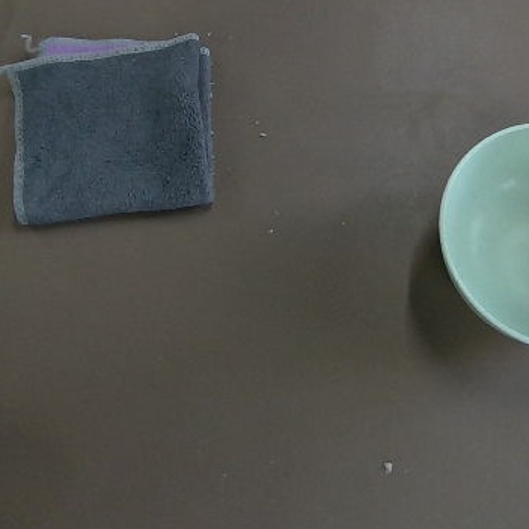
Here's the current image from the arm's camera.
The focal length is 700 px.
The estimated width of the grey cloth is 12.6 cm.
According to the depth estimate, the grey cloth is 46.1 cm from the camera.
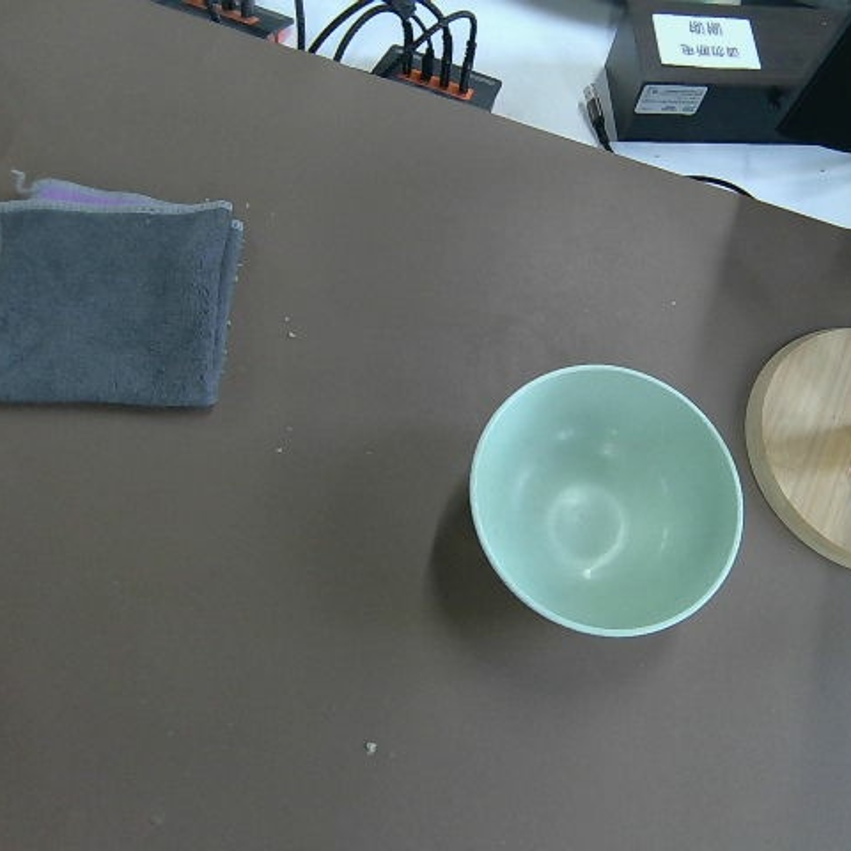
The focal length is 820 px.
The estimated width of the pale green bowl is 13.3 cm.
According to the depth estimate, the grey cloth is 44.2 cm from the camera.
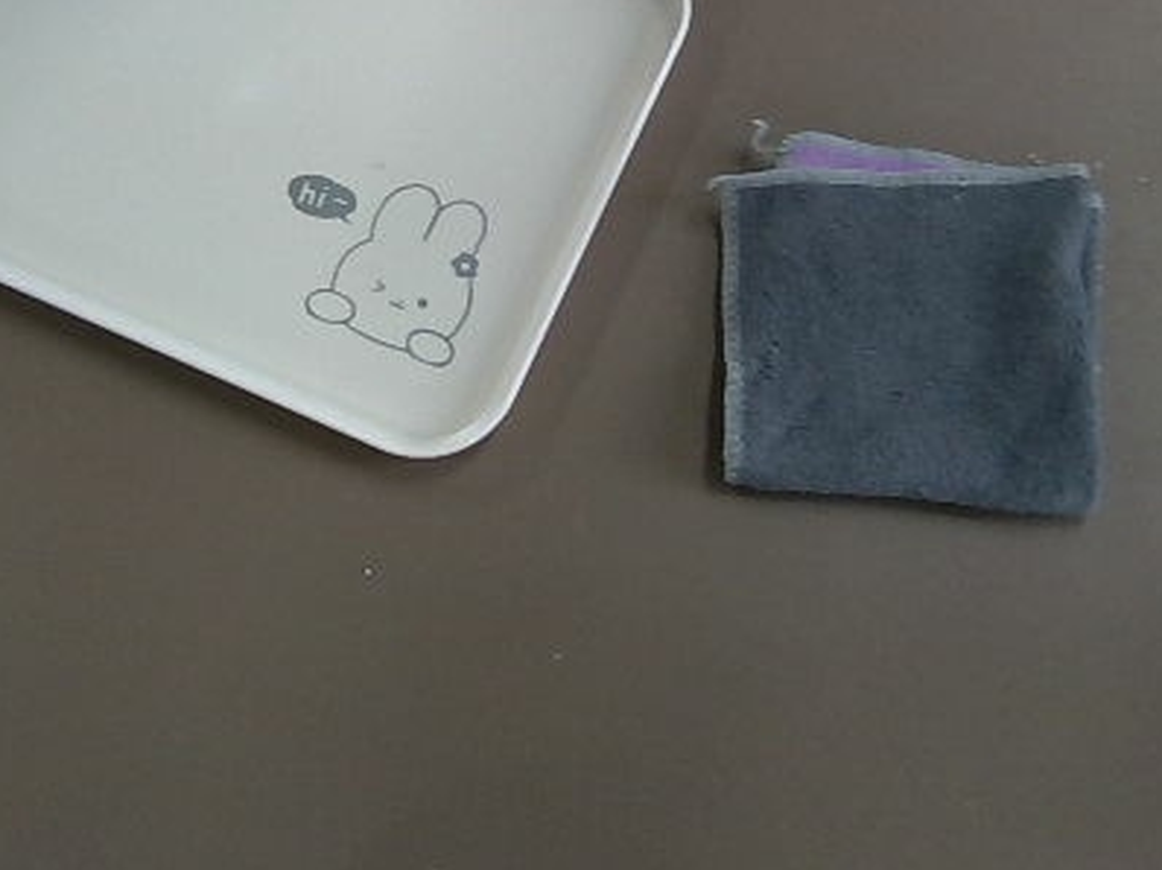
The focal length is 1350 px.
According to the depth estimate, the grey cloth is 46.6 cm from the camera.
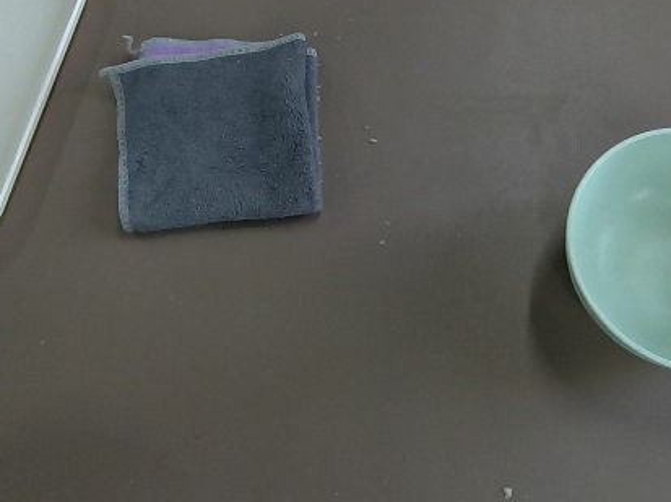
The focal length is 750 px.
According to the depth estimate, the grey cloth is 47.6 cm from the camera.
